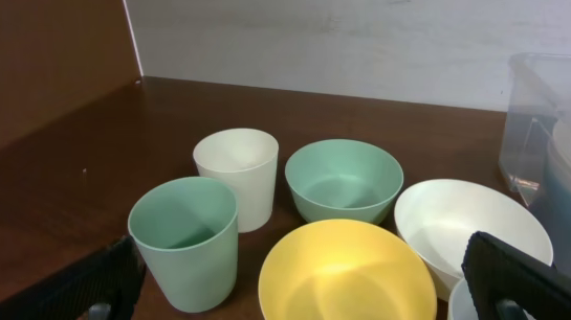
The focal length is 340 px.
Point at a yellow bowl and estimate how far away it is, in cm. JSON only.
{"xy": [344, 273], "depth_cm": 28.7}
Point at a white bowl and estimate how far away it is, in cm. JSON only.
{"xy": [446, 208], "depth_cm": 34.1}
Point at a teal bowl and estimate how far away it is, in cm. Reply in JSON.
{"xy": [344, 175], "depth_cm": 41.0}
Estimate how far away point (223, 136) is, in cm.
34.4
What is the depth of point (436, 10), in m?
0.534
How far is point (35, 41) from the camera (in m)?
0.519
